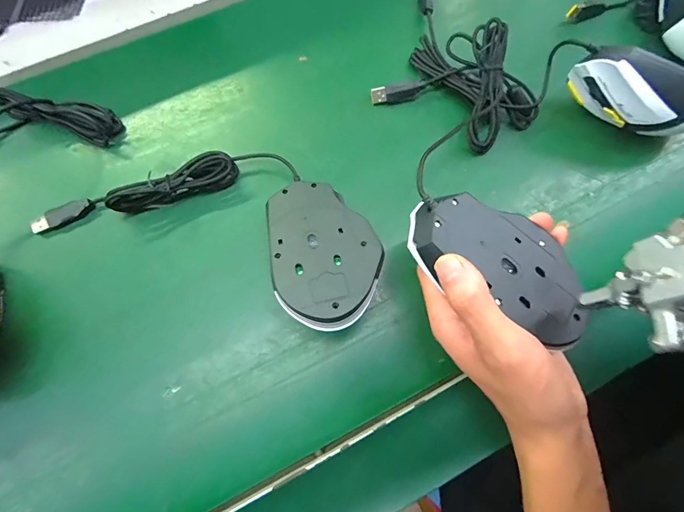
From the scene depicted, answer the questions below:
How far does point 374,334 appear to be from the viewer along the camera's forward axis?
0.911 ft

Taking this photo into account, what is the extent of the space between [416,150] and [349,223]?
0.109 meters

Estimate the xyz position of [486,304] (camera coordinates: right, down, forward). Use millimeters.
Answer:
(77, 26, 198)

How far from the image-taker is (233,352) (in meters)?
0.277

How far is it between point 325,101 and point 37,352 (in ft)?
1.030

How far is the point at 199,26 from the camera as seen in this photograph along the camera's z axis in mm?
380

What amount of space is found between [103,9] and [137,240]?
0.253 metres

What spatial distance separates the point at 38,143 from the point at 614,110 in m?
0.493

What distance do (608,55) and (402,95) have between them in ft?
0.500

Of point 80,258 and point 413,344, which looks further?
point 80,258

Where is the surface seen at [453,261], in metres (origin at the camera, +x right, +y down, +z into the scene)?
(0.061, 0.003, 0.202)

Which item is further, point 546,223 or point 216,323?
point 216,323

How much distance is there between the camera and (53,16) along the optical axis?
0.375 meters

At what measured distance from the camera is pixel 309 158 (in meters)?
0.326

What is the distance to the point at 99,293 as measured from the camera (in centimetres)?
29.9

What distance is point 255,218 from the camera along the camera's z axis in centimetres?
30.7

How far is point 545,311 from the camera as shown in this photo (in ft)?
0.710

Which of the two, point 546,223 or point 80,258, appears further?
point 80,258

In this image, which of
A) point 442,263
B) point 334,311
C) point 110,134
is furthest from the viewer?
point 110,134

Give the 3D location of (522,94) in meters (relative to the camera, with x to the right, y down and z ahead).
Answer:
(0.154, -0.139, 0.318)

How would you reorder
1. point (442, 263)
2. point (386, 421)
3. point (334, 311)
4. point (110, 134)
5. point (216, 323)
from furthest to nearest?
point (110, 134) > point (216, 323) > point (386, 421) > point (334, 311) > point (442, 263)

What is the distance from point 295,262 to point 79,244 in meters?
0.196

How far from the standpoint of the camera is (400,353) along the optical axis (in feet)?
0.895
